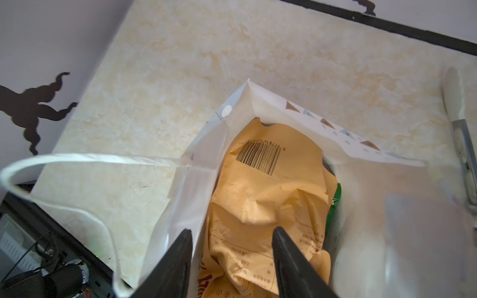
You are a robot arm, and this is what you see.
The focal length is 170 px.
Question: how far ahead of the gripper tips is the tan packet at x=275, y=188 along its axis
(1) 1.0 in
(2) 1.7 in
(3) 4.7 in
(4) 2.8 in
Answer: 4

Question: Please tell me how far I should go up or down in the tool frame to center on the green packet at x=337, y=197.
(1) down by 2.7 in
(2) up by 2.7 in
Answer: 1

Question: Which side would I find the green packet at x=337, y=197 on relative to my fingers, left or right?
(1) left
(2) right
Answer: 2

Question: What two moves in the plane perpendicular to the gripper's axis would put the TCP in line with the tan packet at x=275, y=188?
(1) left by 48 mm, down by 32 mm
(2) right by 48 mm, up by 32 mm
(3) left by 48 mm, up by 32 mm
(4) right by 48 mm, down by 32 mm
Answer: 4

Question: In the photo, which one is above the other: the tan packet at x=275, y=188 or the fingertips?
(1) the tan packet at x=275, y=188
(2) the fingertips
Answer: 1

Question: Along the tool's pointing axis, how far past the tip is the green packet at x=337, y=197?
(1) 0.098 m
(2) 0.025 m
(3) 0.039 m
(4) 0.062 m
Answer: 1

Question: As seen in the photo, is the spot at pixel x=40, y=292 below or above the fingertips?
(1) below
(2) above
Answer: 1

